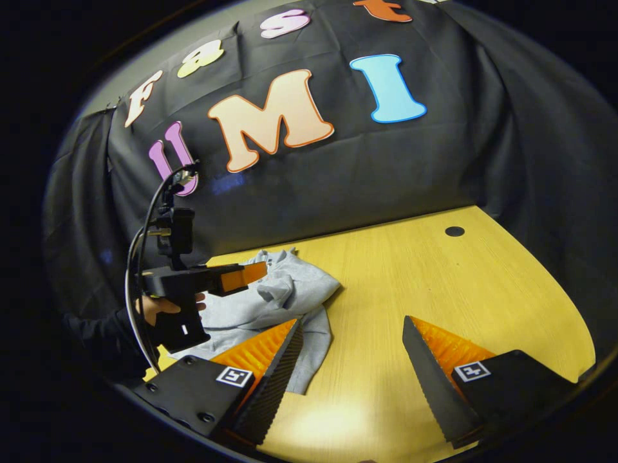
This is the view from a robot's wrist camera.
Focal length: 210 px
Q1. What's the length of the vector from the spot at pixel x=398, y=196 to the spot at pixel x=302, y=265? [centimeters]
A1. about 36.8 centimeters

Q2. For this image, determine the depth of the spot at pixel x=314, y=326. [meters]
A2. about 0.349 meters

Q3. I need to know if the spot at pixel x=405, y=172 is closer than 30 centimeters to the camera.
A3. no

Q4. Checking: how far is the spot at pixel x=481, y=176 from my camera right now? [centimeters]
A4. about 46.8 centimeters

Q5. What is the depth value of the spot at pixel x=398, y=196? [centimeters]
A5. about 57.8 centimeters

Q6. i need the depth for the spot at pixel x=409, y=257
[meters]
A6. about 0.437 meters

